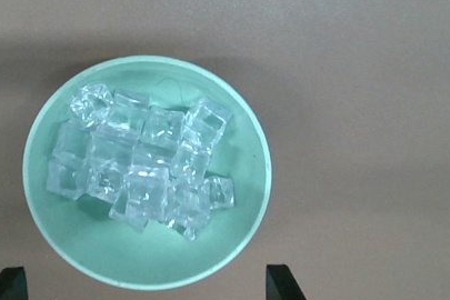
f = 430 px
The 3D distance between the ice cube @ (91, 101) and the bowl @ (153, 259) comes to 11 centimetres.
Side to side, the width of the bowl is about 13 centimetres.
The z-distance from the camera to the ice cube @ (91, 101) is 25 centimetres.
